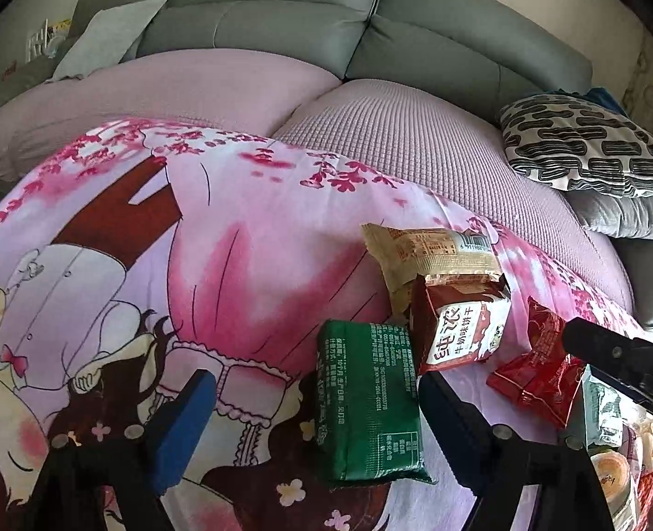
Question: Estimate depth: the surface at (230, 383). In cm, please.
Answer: Approx. 11.7 cm.

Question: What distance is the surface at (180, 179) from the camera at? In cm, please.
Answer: Approx. 18.9 cm.

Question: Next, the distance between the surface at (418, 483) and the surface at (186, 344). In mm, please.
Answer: Approx. 132 mm.

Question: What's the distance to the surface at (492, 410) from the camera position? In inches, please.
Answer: Approx. 5.2 in.

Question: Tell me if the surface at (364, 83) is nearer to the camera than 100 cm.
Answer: Yes.

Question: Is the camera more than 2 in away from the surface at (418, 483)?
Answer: Yes.

